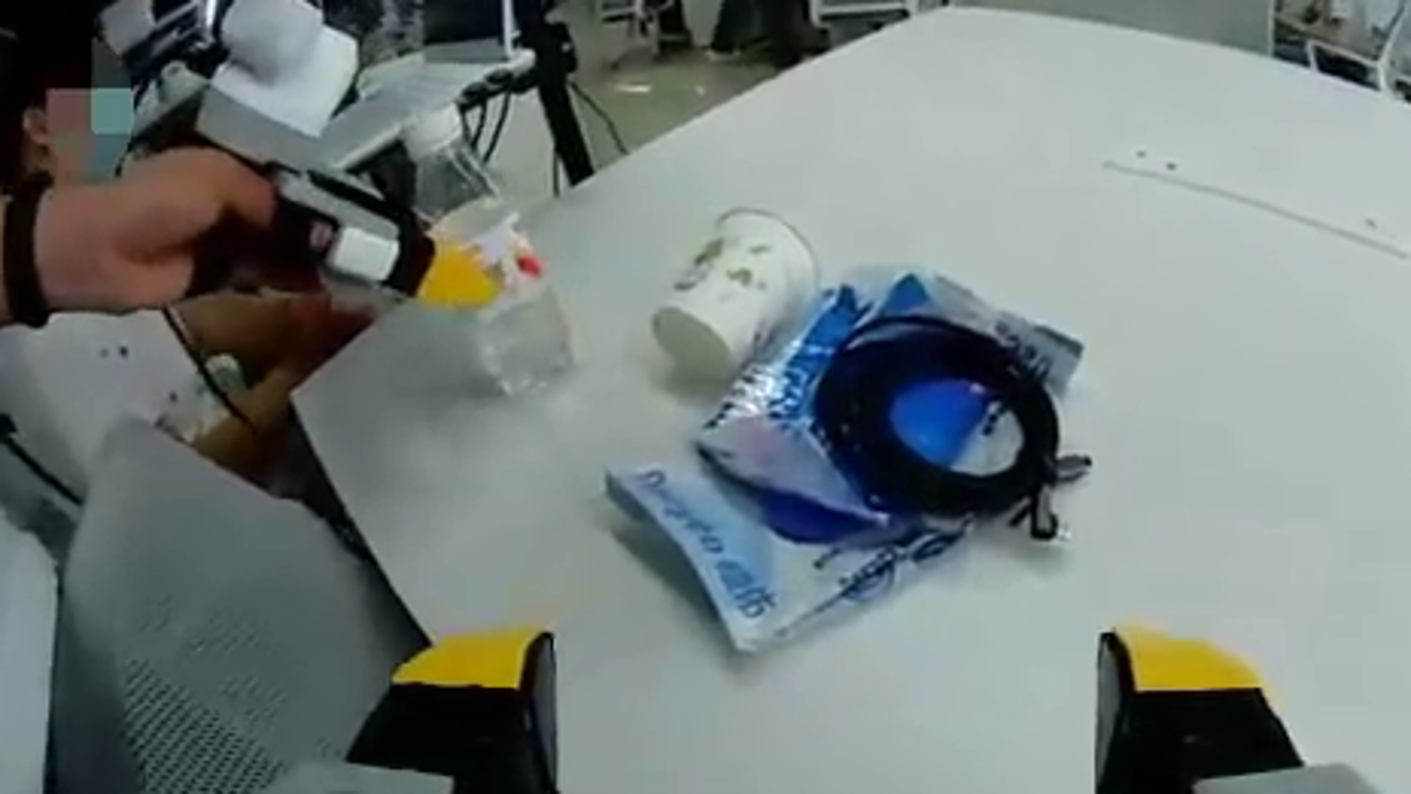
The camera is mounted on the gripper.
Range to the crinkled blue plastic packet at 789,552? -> Around 25.4 cm.
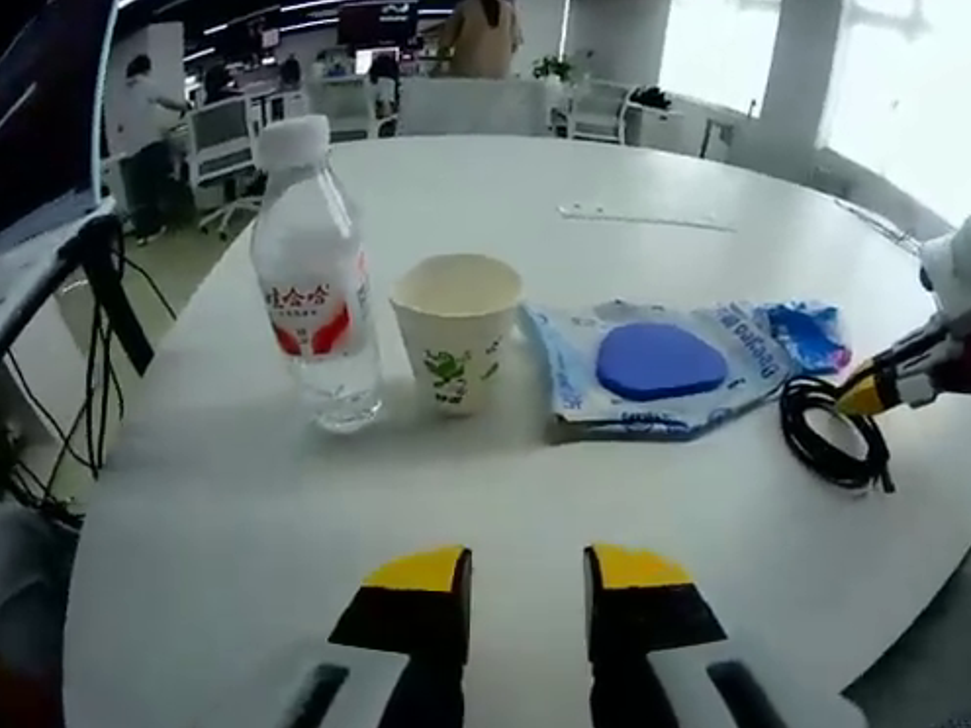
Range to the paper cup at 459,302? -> Around 24.8 cm.
